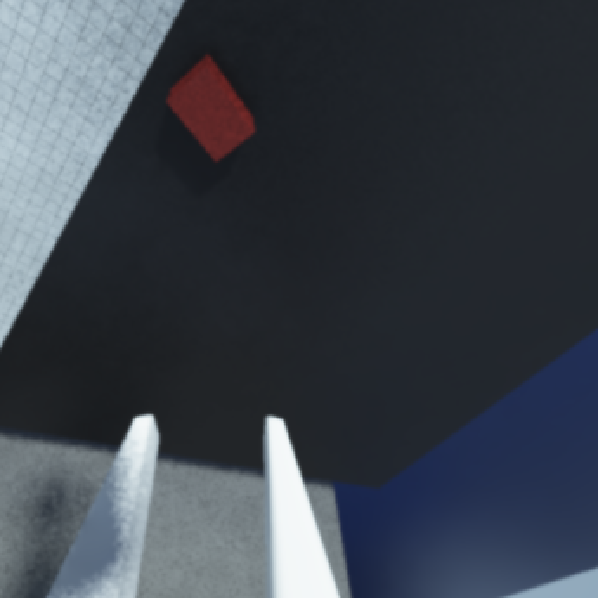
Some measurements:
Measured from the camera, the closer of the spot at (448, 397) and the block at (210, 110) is the block at (210, 110).
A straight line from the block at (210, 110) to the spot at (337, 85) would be 9 cm long.
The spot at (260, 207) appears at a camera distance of 36 cm.
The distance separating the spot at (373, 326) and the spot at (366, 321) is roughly 1 cm.
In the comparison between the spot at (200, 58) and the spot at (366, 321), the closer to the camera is the spot at (200, 58).
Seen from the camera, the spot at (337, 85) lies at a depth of 31 cm.
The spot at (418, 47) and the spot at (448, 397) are 40 cm apart.
